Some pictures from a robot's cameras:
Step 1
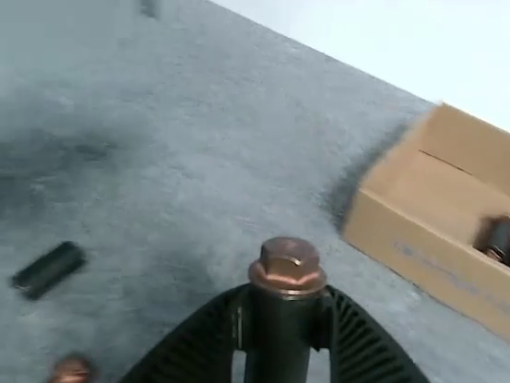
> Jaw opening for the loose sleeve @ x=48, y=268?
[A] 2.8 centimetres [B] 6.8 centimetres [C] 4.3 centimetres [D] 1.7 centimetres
D
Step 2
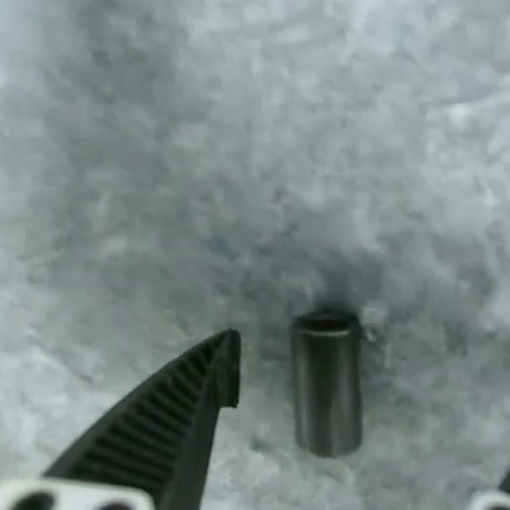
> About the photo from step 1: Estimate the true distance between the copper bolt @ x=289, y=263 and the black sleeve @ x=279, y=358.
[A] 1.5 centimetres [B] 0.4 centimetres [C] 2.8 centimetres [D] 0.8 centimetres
C
